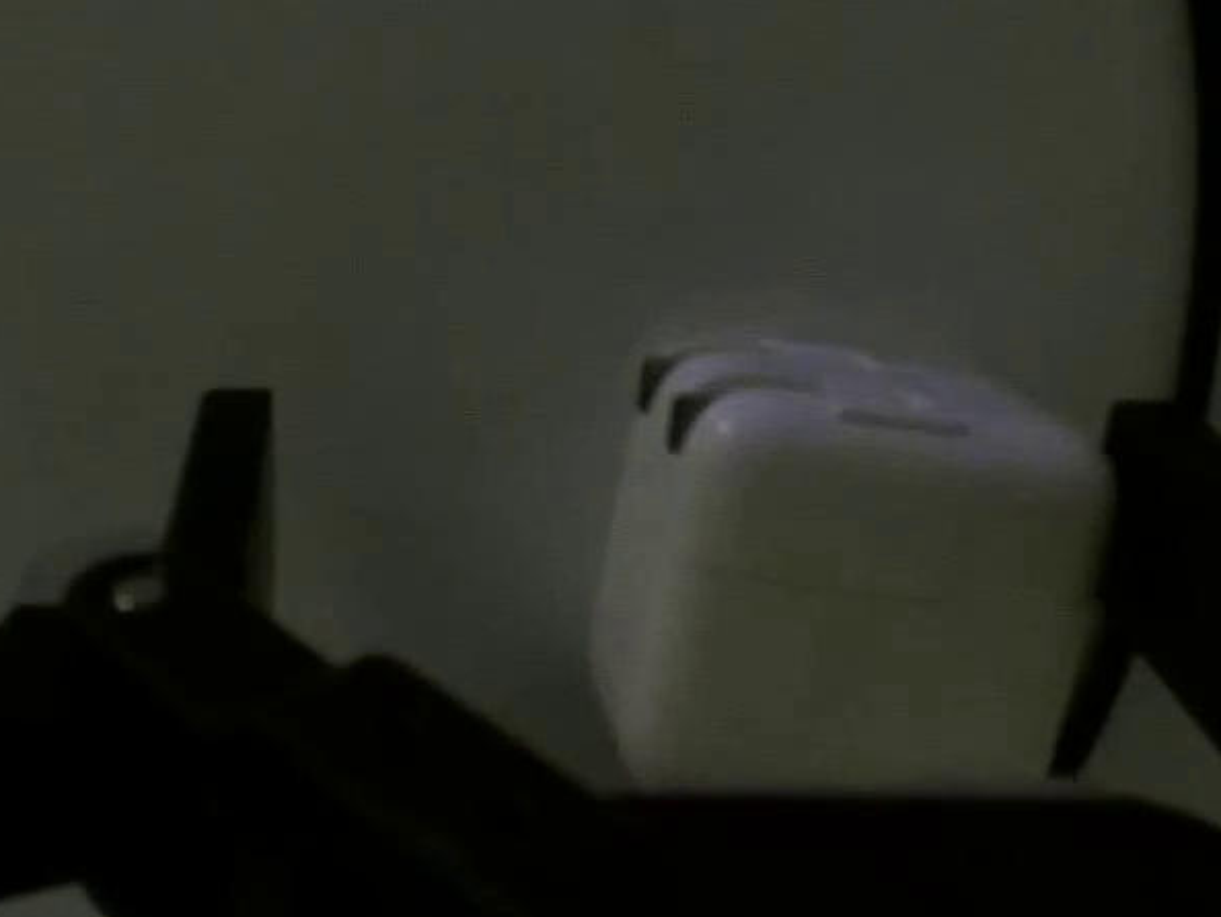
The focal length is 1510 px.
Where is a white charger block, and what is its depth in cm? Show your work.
Pixel: (839, 626)
Edges: (609, 545), (1089, 624)
Size in the image = √((1089 - 609)² + (624 - 545)²) = 486 px
Real size ≈ 5.3 cm
Depth = focal length × real size / size in the image = 1510 × 5.3 / 486 = 16.5 cm
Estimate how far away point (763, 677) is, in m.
0.165
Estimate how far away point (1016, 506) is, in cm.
16.0
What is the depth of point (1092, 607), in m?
0.165
